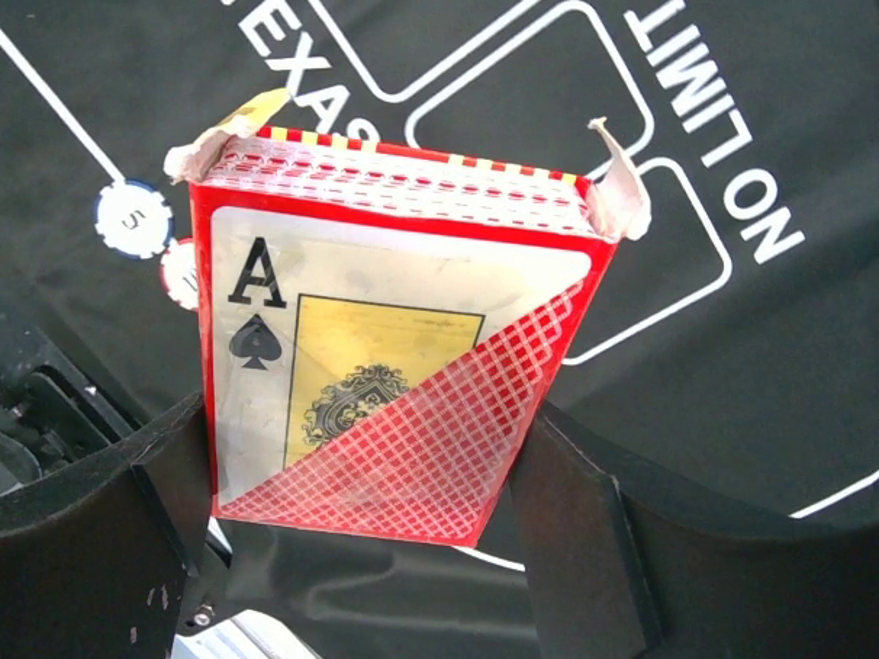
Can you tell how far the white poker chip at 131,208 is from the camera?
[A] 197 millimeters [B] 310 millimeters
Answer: B
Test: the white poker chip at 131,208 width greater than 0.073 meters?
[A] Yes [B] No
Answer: B
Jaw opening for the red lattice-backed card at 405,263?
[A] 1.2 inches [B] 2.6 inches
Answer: B
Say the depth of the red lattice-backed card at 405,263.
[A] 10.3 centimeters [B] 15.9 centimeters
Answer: A
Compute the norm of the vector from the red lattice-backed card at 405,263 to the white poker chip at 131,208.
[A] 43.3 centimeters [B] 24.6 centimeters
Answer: B
